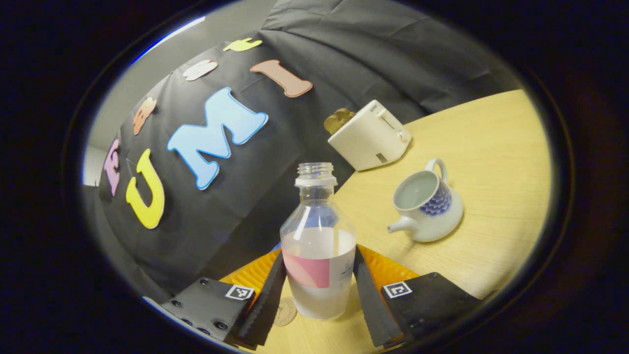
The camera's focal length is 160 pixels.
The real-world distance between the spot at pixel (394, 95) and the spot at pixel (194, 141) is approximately 828 mm.
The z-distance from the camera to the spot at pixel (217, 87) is 467 mm.
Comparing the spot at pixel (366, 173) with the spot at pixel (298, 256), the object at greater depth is the spot at pixel (366, 173).
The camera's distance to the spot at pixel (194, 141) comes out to 449 mm.
